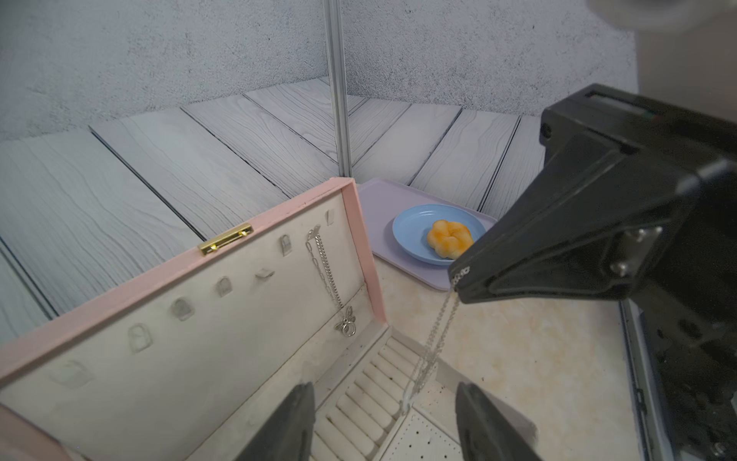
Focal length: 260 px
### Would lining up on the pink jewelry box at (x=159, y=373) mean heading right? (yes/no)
no

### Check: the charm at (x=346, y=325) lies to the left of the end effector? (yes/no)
yes

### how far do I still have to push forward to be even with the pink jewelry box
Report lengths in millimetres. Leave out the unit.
43

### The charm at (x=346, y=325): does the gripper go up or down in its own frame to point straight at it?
down

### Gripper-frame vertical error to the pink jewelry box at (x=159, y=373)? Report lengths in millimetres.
47 down

